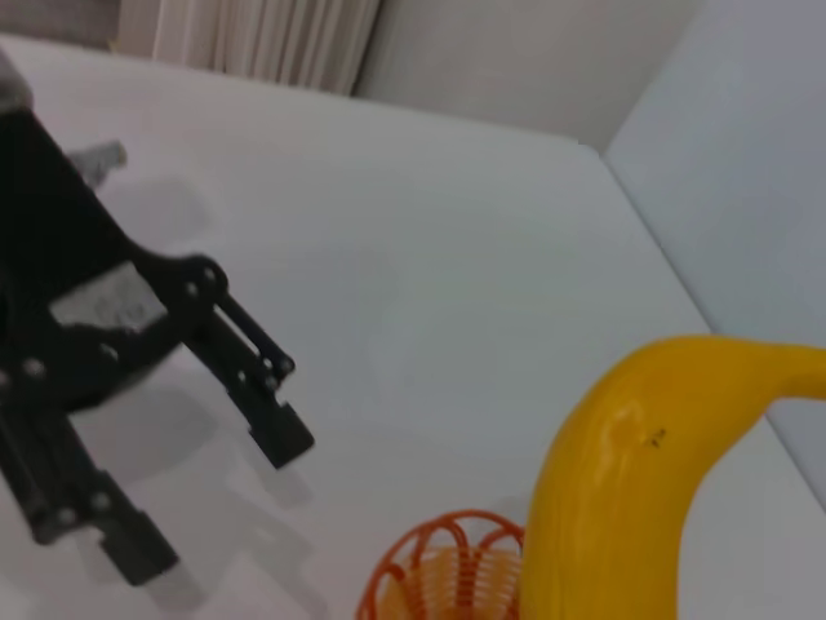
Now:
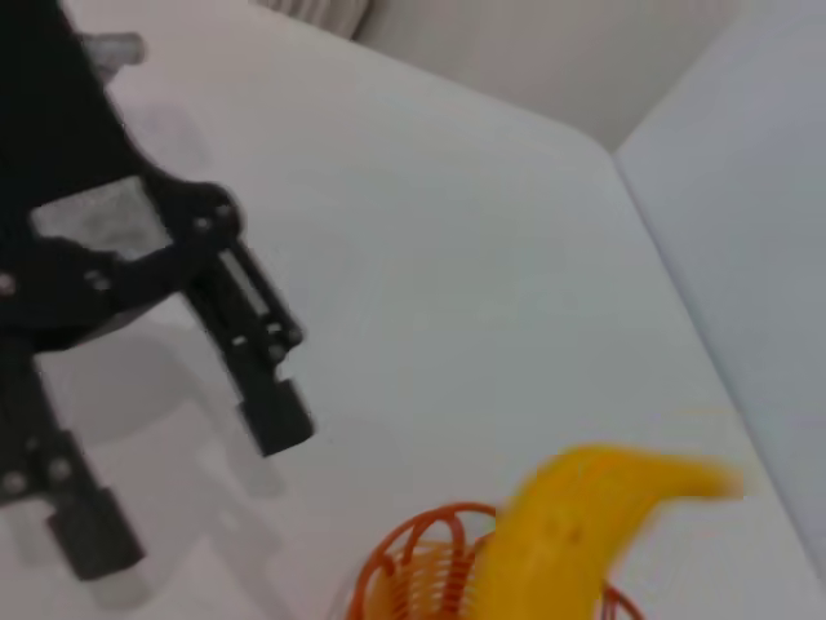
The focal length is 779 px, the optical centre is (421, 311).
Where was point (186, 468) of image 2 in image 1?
[221, 492]
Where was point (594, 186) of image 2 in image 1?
[584, 188]
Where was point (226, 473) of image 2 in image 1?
[255, 493]
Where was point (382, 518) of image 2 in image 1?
[396, 518]
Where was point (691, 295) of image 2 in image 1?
[687, 279]
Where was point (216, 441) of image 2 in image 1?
[244, 466]
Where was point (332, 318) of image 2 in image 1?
[339, 346]
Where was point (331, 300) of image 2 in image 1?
[337, 330]
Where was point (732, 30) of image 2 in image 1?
[699, 23]
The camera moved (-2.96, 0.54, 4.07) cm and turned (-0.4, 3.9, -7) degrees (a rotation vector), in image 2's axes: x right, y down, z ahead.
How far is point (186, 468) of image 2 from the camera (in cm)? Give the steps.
Same point in image 1: (221, 492)
Lens distortion: small
Corrected for the turn = (221, 492) rotated by (0.4, -3.9, 7) degrees = (143, 461)
Shift in x = 143 − 186 = -43 px
Pixels from centre = 143 − 421 = -278 px
Depth = (focal length × move right − pixels from centre × move ahead) / shift = (779 × (-2.96) − (-278) × 4.07) / (-43) = (-2305.84 − (-1131.46)) / (-43) = -1174.38 / (-43) = 27.3 cm
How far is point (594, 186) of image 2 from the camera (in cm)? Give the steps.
Same point in image 1: (584, 188)
Lens distortion: small
Corrected for the turn = (584, 188) rotated by (0.4, -3.9, 7) degrees = (543, 201)
Shift in x = 543 − 594 = -51 px
Pixels from centre = 543 − 421 = 122 px
Depth = (focal length × move right − pixels from centre × move ahead) / shift = (779 × (-2.96) − 122 × 4.07) / (-51) = (-2305.84 − 496.54) / (-51) = -2802.38 / (-51) = 54.9 cm
